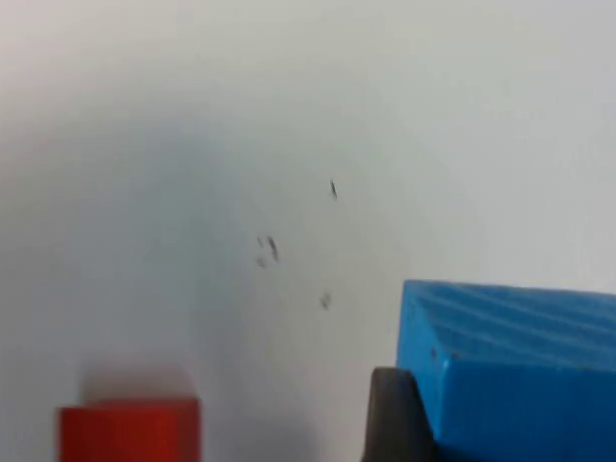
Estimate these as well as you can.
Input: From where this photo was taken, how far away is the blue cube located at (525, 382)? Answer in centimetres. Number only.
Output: 9.1
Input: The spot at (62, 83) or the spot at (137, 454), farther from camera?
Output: spot at (62, 83)
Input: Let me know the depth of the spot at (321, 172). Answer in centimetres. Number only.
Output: 31.2
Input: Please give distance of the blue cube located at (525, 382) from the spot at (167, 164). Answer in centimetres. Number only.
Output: 25.6
